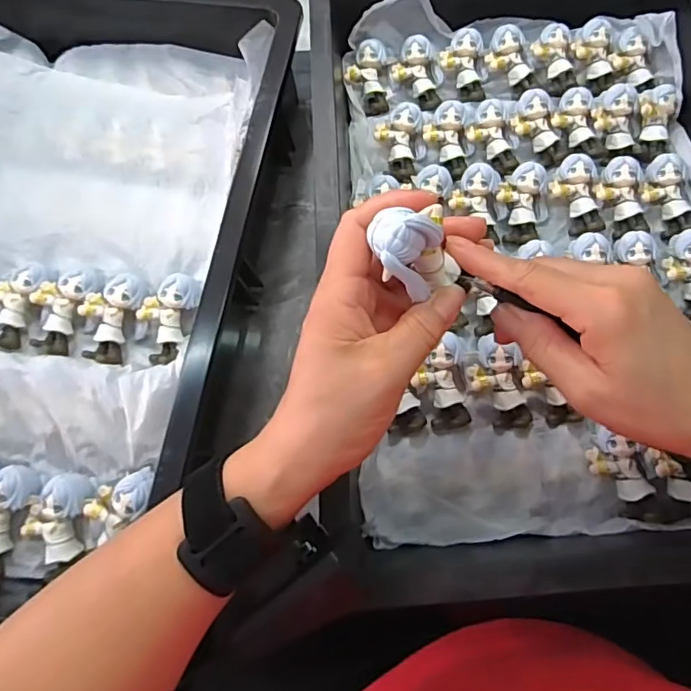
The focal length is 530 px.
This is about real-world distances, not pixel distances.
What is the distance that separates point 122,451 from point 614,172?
0.401 m

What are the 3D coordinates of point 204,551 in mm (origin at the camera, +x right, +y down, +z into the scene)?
(-57, 83, 245)

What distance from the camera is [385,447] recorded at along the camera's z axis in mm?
376

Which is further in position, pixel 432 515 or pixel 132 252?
pixel 132 252

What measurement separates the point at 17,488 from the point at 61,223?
19.1 cm

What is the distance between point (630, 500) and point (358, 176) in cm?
29.8

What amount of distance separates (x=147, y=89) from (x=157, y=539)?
37.3 centimetres

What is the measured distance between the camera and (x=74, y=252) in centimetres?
42.2

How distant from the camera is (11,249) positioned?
43.2 centimetres

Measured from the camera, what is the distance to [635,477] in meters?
0.328

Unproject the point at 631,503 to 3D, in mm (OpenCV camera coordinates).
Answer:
(181, 98, 336)

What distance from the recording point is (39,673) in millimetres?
256

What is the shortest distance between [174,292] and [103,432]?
0.100 metres

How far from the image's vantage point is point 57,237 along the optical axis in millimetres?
427

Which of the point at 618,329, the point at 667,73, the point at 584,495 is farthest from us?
the point at 667,73

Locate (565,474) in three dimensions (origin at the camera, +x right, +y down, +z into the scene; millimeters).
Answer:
(147, 83, 354)

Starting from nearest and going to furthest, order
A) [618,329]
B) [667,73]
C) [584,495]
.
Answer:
1. [618,329]
2. [584,495]
3. [667,73]

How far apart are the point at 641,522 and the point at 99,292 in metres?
0.391

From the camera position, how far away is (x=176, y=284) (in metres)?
0.385

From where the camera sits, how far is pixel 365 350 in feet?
0.760

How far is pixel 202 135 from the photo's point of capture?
43.2 cm

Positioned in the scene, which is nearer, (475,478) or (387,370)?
(387,370)

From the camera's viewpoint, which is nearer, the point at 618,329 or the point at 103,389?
the point at 618,329
